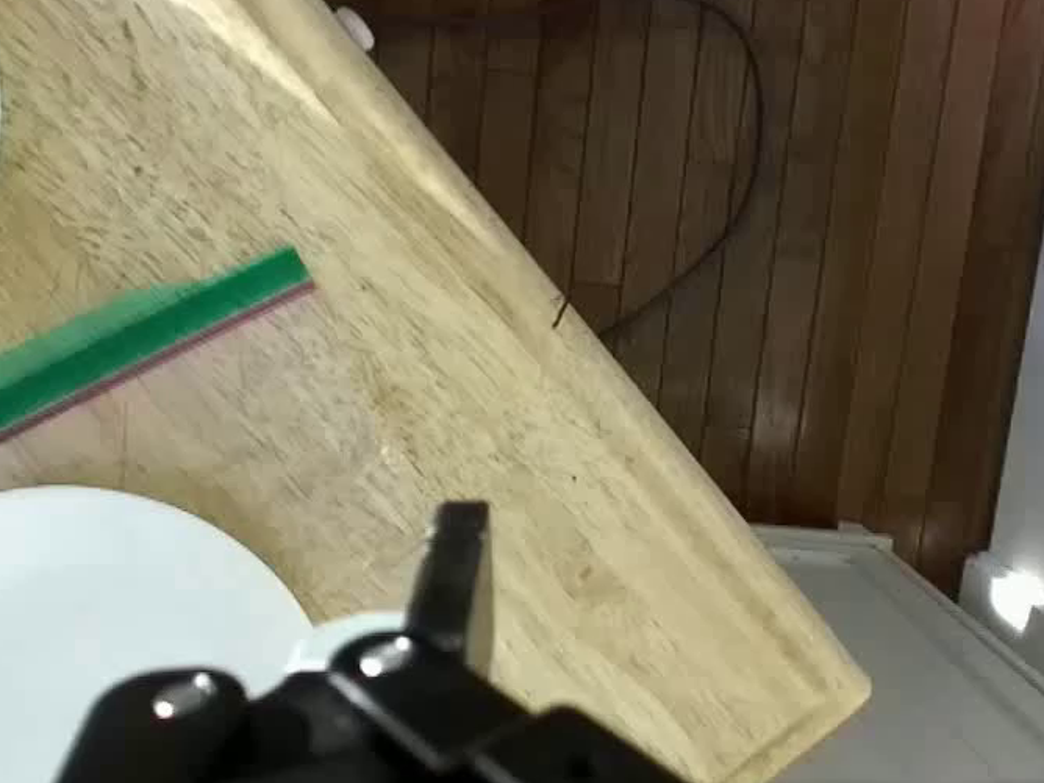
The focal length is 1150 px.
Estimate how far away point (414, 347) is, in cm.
39.4
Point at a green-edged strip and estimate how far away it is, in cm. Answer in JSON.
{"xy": [77, 380], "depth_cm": 38.4}
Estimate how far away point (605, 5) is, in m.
1.337
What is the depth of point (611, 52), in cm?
134.8
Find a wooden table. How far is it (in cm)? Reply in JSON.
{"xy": [575, 464], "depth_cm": 40.6}
